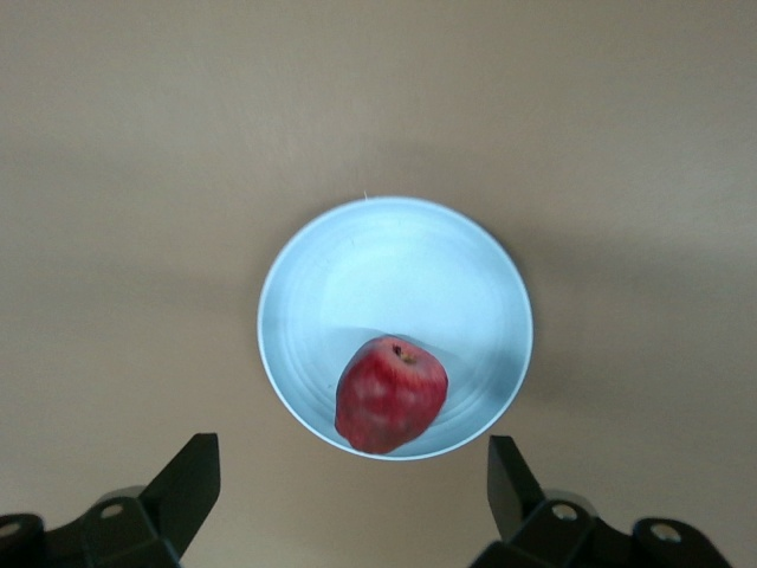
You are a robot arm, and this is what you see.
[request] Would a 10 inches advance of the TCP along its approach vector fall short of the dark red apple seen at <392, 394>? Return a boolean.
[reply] False
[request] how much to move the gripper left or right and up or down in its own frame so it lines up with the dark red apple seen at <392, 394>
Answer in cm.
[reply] Right: 1.7 centimeters, then down: 2.2 centimeters
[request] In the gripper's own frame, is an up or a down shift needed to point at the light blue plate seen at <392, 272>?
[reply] Up
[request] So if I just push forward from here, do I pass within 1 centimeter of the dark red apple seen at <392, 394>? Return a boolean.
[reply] False
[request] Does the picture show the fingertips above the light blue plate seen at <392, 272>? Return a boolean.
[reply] False
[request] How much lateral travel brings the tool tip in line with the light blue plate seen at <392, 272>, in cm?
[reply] Right: 1.7 centimeters
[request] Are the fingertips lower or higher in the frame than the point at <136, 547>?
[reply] Higher
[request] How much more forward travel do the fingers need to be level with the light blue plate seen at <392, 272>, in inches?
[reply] Approximately 7.3 inches
